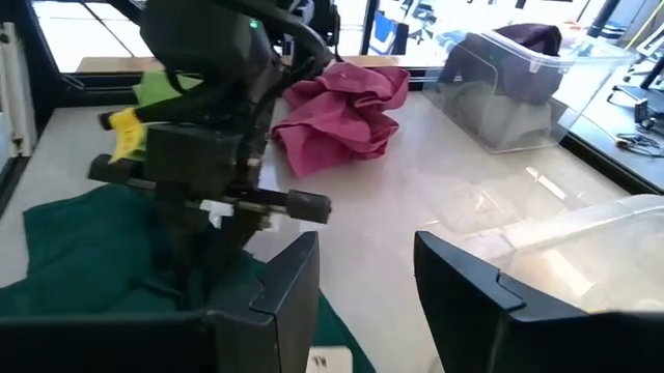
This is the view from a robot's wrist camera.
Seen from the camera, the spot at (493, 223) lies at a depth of 14.9 inches.
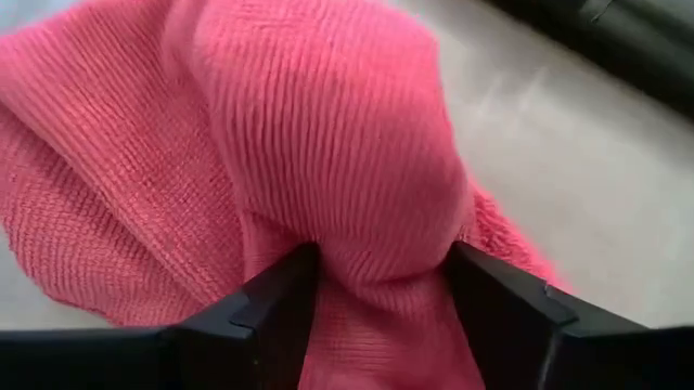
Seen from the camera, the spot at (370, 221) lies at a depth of 3.6 inches.
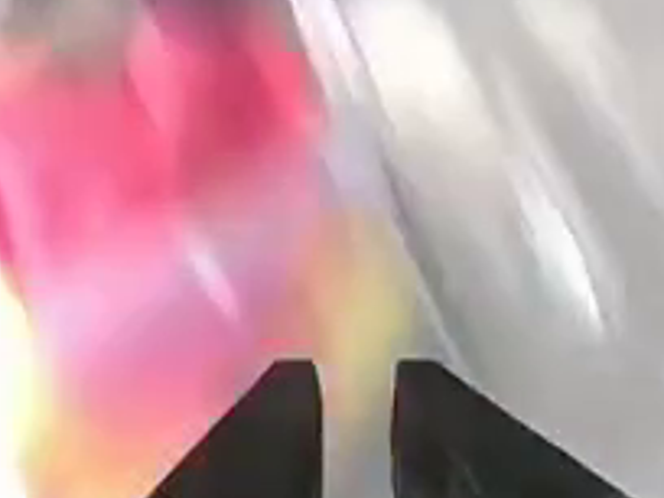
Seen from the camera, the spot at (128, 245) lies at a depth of 12.3 inches.
